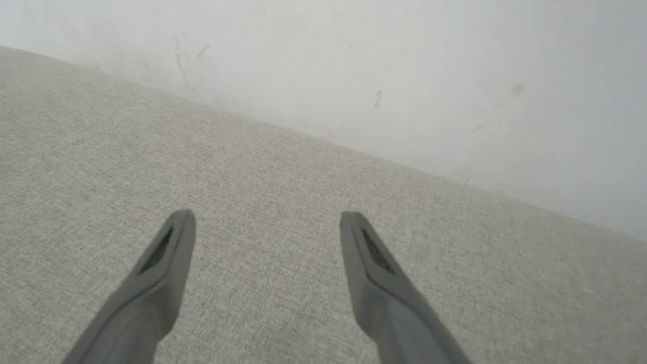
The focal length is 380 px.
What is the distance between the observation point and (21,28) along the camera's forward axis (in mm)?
547

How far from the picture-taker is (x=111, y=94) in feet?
1.068

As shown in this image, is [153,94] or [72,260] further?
[153,94]

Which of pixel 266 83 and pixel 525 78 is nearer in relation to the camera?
pixel 525 78

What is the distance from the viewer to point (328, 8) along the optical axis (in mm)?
396

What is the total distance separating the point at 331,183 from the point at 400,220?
0.170ft

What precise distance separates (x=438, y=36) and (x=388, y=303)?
356mm

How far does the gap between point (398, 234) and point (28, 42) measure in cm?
67.4

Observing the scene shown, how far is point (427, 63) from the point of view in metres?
0.398

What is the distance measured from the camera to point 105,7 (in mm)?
477

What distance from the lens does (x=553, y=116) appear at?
15.38 inches

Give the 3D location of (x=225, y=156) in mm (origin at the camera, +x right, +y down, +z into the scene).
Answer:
(-70, -18, 267)

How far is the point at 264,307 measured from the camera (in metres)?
0.169

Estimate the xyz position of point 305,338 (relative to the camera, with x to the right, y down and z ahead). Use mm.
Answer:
(-8, 65, 161)

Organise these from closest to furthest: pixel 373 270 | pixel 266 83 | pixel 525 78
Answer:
pixel 373 270 < pixel 525 78 < pixel 266 83

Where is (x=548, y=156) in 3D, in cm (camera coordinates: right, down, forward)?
(22.1, -2.6, 41.2)

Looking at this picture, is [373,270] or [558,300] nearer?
[373,270]

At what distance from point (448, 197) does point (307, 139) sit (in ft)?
0.383

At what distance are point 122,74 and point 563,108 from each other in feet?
1.807

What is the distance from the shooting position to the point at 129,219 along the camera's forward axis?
0.192 meters

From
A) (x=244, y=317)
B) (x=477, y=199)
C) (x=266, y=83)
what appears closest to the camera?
(x=244, y=317)

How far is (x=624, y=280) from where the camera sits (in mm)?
250

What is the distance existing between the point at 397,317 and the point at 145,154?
0.220m
